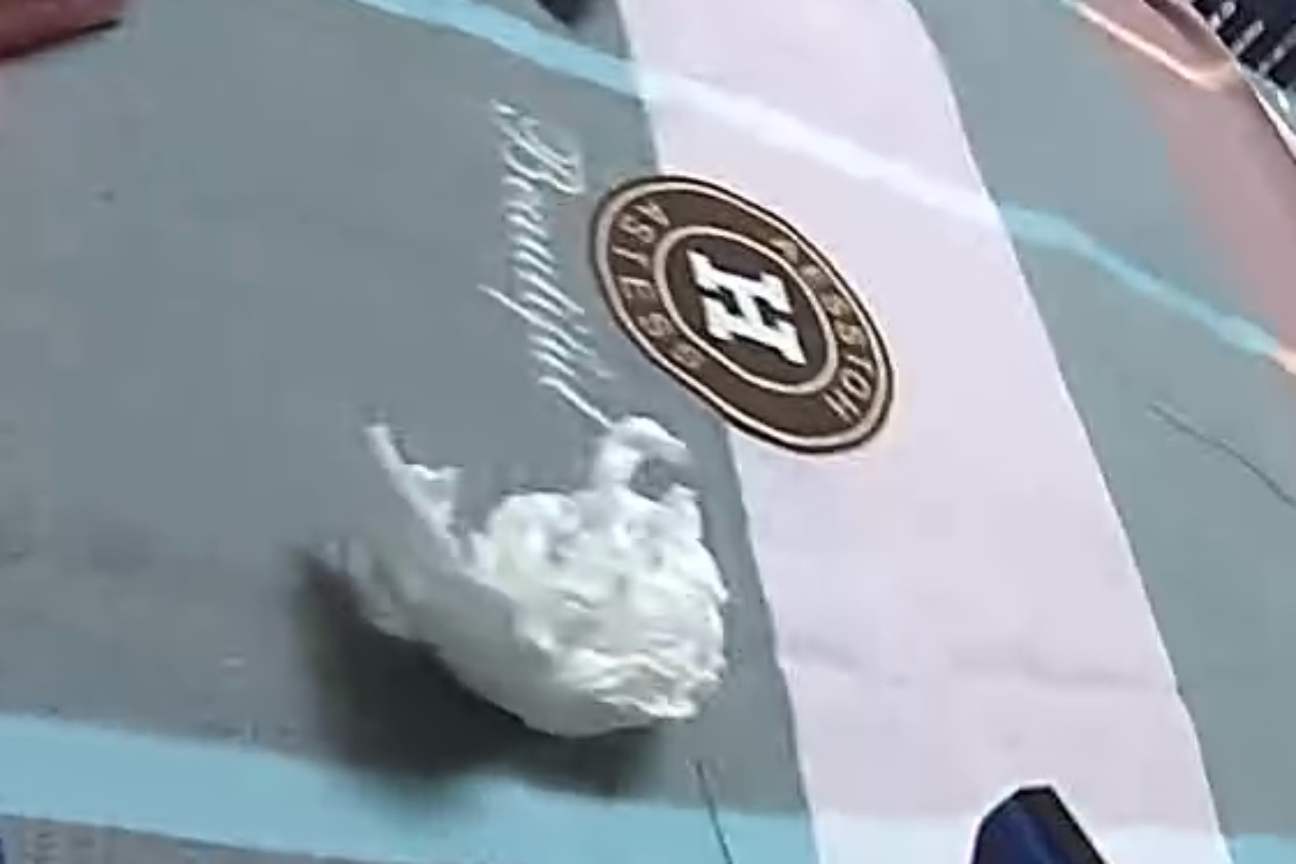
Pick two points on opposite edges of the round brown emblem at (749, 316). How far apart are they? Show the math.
Real size ≈ 8.3 cm
Edges: (606, 194), (881, 430)
Size in pixels = √((881 − 606)² + (430 − 194)²) = 362 px
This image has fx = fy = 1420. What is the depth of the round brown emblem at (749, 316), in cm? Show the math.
Depth = focal length × real size ÷ size in pixels = 1420 × 8.3 ÷ 362 = 32.6 cm
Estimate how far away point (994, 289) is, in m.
0.384
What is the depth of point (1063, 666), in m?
0.299
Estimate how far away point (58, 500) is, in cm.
21.0
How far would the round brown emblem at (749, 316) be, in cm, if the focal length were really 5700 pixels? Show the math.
Depth = focal length × real size ÷ size in pixels = 5700 × 8.3 ÷ 362 = 130.7 cm
